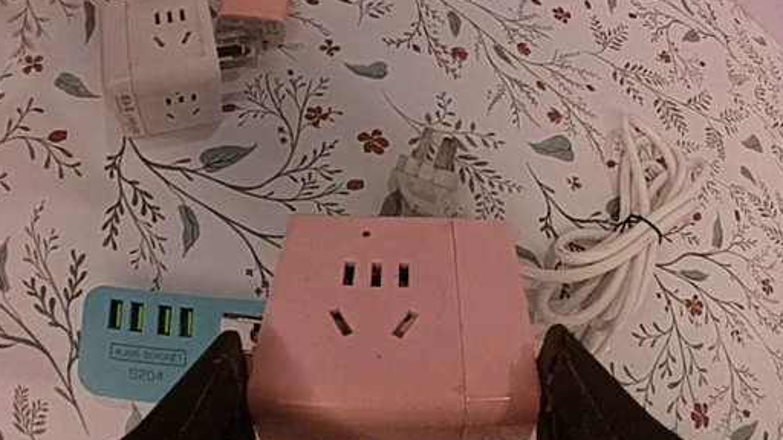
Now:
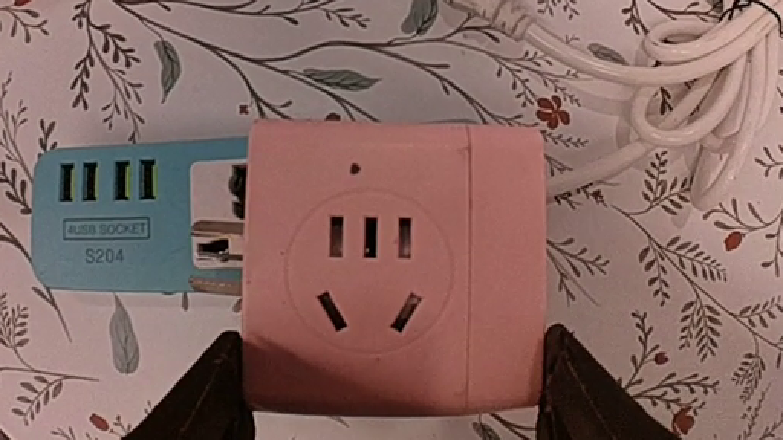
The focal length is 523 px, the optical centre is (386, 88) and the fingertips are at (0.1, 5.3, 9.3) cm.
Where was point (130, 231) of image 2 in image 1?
[169, 359]
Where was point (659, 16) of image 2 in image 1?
[568, 224]
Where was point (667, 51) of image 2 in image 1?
[569, 257]
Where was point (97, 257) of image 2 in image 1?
[139, 375]
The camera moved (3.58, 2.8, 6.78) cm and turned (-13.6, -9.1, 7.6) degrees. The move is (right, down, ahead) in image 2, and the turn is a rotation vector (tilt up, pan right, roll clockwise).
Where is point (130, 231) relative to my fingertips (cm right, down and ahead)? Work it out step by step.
Match in image 1: (169, 359)
Lens distortion: significant, but it mostly cancels in the depth
Without the rotation = (169, 359) rotated by (13.6, 9.1, -7.6) degrees = (300, 226)
Shift in x = 300 − 130 = 170 px
Pixels from centre = 300 − 386 = -86 px
Depth = (focal length × move right − pixels from centre × move ahead) ÷ shift = (523 × 3.58 − (-86) × 6.78) ÷ 170 = (1872.34 − (-583.08)) ÷ 170 = 2455.42 ÷ 170 = 14.4 cm
Right of the camera ≈ -7.9 cm
Down from the camera ≈ 4.4 cm
From the fingertips = (right, down, depth) − fingertips = (-7.9, 4.4, 14.4) − (0.1, 5.3, 9.3) = (-8.0, -0.9, 5.1) cm
Between the fingers? no
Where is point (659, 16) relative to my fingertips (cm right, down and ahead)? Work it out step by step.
Match in image 1: (568, 224)
Lens distortion: too large to triangulate
Estimated depth ≈ 22.0 cm
Right of the camera ≈ 12.8 cm
Down from the camera ≈ -3.4 cm
From the fingertips = (right, down, depth) − fingertips = (12.8, -3.4, 22.0) − (0.1, 5.3, 9.3) = (12.7, -8.7, 12.7) cm
Between the fingers? no
